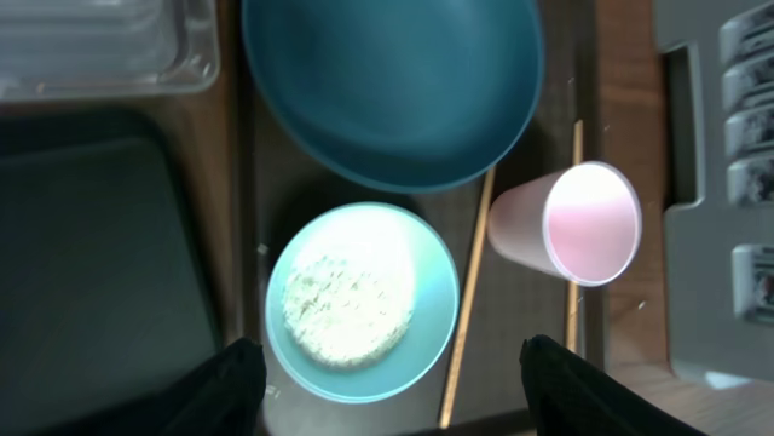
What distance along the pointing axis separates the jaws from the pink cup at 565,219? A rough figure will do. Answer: 20 cm or so.
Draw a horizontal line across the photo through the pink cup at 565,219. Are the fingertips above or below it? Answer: In the photo, the fingertips are below the pink cup at 565,219.
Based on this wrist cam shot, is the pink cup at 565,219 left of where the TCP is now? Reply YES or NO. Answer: NO.
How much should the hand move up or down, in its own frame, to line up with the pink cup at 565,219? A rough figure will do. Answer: It's 6 cm down in the gripper's frame.
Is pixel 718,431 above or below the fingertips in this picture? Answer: Pixel 718,431 appears below the fingertips in the picture.
